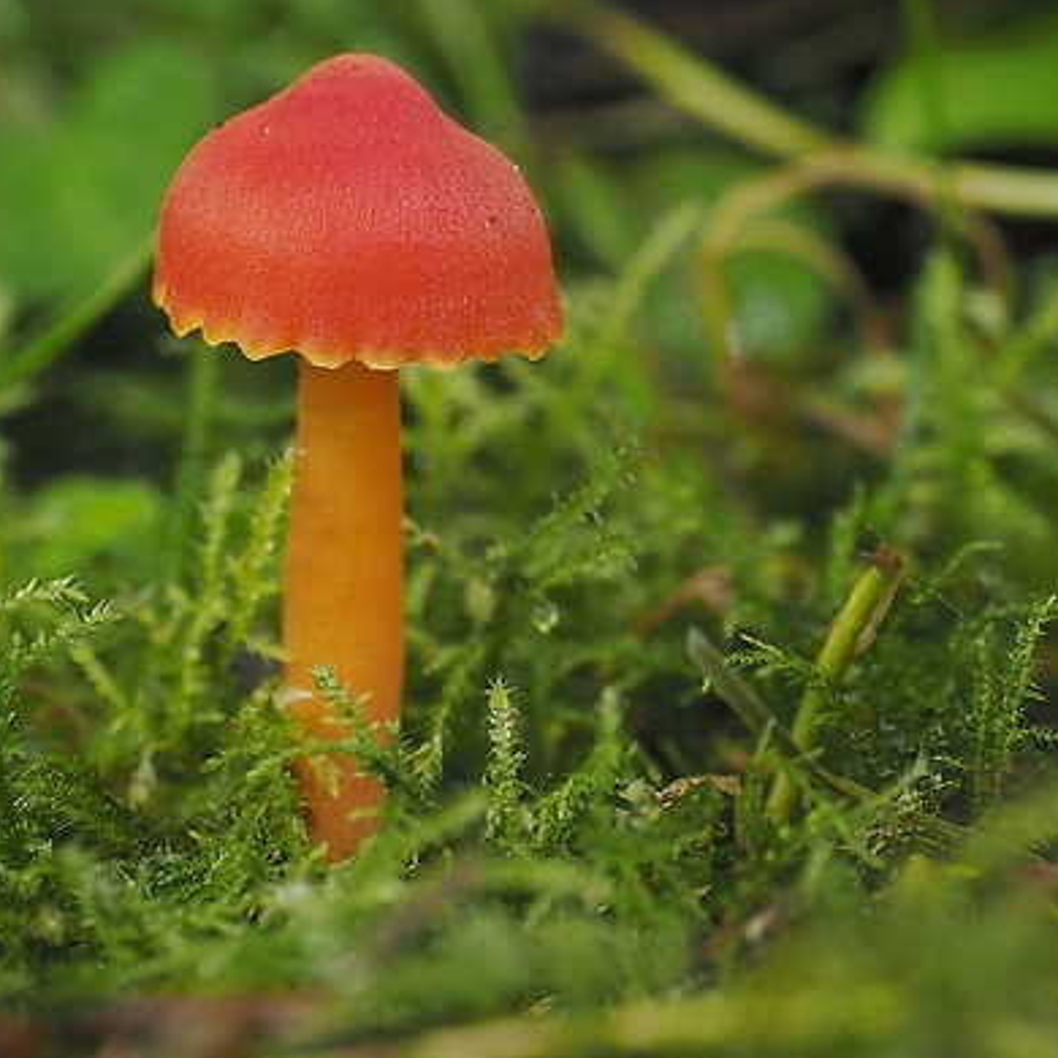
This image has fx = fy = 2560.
camera distance the green leaf at x=1040, y=93 minus the mushroom stalk base at x=343, y=581: 8 cm
the mushroom at x=354, y=310 range from camera: 12 cm
point x=109, y=543 distance to camera: 15 cm
point x=313, y=467 camera range: 13 cm
shallower of point x=991, y=104 and point x=467, y=158: point x=467, y=158
